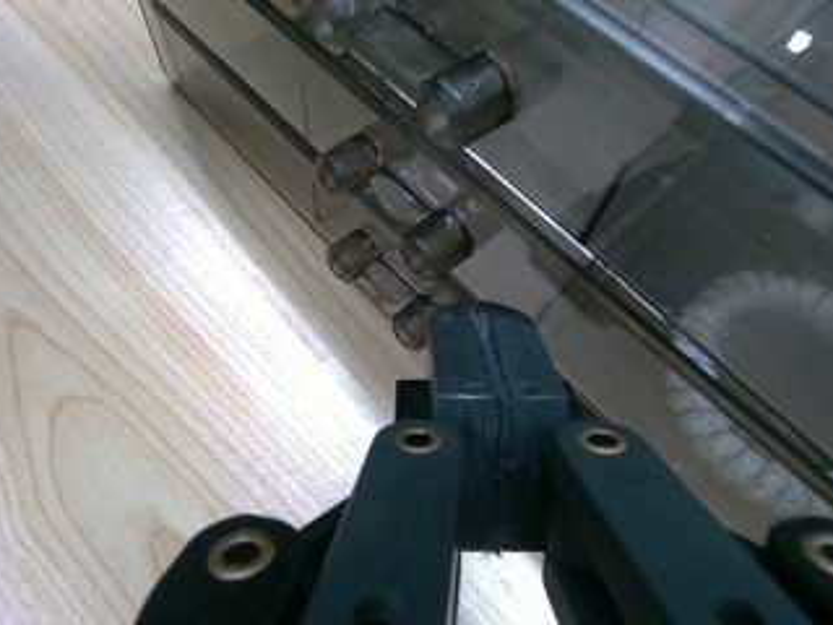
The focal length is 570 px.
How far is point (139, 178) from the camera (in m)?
0.175
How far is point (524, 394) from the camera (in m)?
0.074
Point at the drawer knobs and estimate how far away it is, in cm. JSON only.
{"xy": [438, 243], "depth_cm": 9.1}
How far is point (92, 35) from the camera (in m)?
0.202
